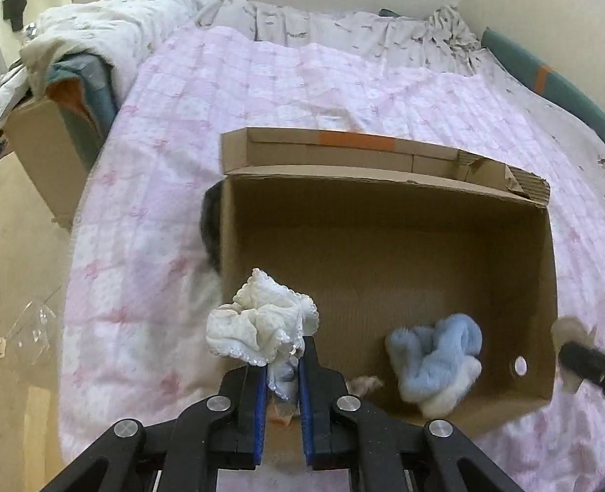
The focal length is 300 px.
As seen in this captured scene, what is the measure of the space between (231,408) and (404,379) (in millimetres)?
191

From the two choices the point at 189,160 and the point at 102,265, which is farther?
the point at 189,160

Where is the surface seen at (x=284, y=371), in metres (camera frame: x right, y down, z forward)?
(-0.006, 0.043, 0.099)

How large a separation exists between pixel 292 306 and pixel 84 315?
0.986 feet

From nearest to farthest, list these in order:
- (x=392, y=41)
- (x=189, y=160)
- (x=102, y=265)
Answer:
1. (x=102, y=265)
2. (x=189, y=160)
3. (x=392, y=41)

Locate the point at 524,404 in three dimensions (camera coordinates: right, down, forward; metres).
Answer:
(0.205, 0.137, 0.191)

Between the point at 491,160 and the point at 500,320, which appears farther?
the point at 491,160

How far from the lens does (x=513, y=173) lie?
0.270 metres

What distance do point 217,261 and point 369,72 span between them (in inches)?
26.12

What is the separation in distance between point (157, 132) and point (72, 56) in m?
0.199

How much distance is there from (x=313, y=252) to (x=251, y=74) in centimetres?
53.9

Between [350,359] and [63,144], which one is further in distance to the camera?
[63,144]

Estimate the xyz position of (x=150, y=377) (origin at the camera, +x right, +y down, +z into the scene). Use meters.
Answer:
(-0.143, 0.123, 0.240)

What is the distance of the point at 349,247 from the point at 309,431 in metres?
0.231

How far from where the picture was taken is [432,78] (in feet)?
2.467

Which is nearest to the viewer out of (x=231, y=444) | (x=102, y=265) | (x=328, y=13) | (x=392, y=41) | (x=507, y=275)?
(x=231, y=444)

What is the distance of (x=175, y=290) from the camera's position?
11.68 inches

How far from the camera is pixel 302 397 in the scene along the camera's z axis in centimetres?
8.2

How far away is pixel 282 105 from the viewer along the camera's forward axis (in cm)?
56.0

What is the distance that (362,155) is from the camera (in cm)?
36.5

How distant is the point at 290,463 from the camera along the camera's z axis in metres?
0.206

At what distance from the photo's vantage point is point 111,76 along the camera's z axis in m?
0.354

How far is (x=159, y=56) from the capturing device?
1.571ft
